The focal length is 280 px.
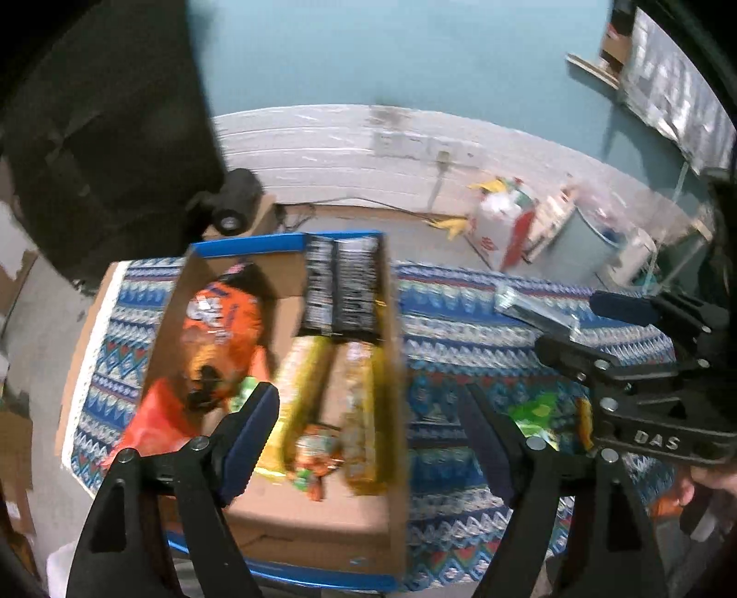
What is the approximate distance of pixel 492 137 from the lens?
0.666 meters

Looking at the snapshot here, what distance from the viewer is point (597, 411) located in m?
0.076

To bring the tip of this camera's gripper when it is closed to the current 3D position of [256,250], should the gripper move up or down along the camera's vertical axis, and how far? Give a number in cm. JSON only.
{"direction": "up", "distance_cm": 10.0}

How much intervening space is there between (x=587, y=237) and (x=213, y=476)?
1.002 meters

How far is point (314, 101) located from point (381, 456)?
832 millimetres

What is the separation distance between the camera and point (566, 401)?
310mm

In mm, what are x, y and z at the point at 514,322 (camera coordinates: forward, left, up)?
(360, -207, -18)

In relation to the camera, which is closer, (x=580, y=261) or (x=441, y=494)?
(x=441, y=494)

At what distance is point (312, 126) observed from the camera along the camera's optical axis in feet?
2.272

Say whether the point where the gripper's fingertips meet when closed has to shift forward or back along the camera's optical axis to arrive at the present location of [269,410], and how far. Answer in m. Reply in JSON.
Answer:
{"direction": "back", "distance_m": 0.029}

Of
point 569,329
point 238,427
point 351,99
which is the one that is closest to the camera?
point 238,427

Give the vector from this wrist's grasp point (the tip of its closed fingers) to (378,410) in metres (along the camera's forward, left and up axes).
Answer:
(0.104, -0.010, -0.052)

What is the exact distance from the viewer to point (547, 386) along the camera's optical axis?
0.321 meters

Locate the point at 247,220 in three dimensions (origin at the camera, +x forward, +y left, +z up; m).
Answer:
(0.765, 0.358, 0.270)

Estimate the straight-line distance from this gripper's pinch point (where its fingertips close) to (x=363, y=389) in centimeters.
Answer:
12.3

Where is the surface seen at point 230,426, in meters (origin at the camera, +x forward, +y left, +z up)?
(0.080, 0.045, -0.039)

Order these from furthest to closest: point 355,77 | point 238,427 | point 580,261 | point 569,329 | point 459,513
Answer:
point 580,261 → point 355,77 → point 569,329 → point 459,513 → point 238,427

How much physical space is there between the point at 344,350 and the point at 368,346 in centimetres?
6.2

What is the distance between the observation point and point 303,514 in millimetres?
229

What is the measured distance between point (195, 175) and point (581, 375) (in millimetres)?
923

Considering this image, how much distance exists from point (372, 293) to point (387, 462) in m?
0.149

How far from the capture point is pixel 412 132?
69.4 cm

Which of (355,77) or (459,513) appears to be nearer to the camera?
(459,513)

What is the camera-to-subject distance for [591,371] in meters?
0.095

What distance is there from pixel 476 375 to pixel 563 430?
0.525 feet

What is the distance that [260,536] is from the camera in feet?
0.674

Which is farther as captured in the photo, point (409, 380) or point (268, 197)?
point (268, 197)
